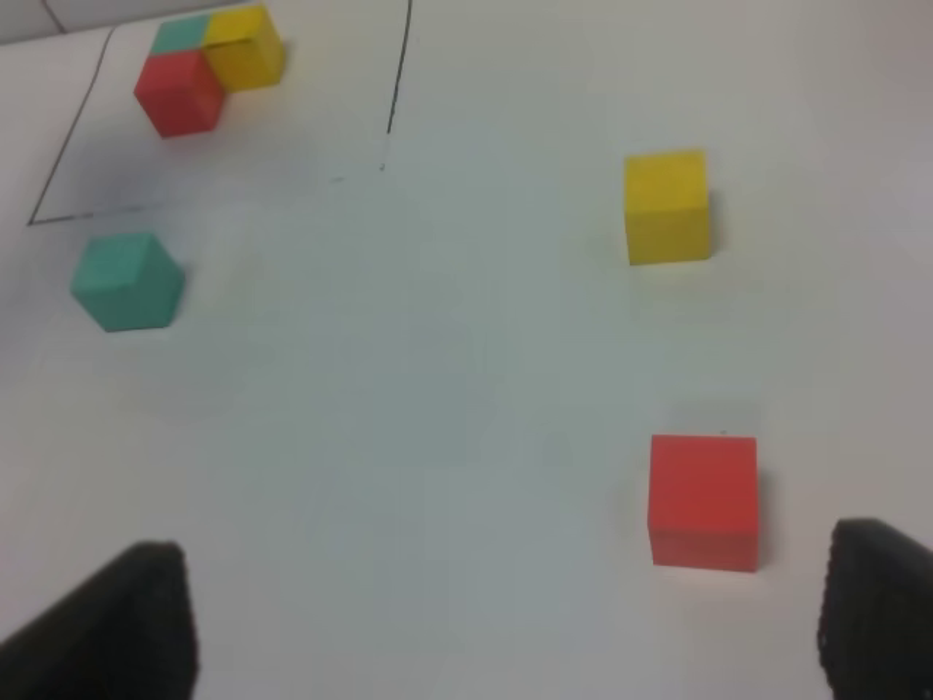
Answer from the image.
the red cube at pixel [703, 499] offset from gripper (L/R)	8.5 centimetres to the right.
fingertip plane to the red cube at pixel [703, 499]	16.6 centimetres.
